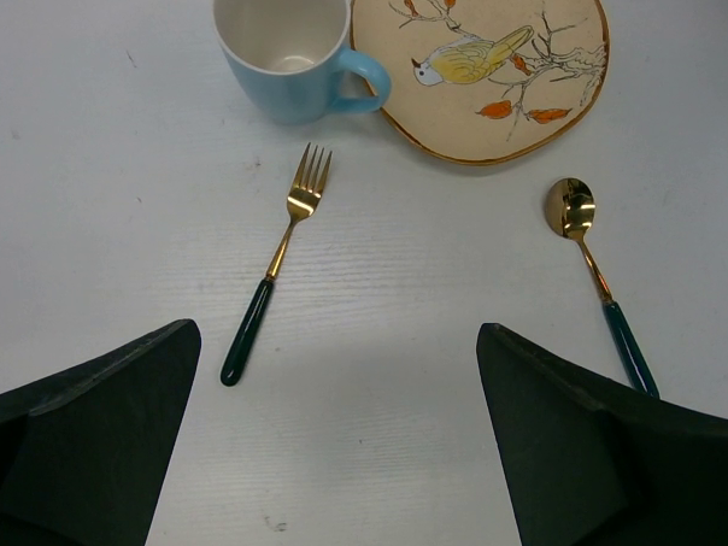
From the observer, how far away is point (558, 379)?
96mm

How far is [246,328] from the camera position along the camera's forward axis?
1.133ft

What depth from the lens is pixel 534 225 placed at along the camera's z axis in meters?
0.37

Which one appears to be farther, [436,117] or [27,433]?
[436,117]

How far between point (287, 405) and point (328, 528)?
0.09 metres

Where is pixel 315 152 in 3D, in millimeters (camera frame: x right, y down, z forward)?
(-37, -90, 352)

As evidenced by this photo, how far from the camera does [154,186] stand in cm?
35.9

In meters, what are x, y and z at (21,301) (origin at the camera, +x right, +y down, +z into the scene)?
(-0.258, 0.022, 0.346)

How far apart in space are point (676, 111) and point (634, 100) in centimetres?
3.6

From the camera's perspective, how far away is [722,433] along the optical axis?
0.06 meters

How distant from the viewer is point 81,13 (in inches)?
14.58

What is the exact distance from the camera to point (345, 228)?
0.36 m

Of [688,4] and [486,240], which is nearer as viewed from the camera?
[486,240]

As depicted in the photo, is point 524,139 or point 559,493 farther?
point 524,139

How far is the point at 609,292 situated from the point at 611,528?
12.97 inches

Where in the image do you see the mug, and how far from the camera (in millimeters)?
(291,47), 359 millimeters

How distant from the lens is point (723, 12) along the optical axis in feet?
1.30

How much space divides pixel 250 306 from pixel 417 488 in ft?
0.60
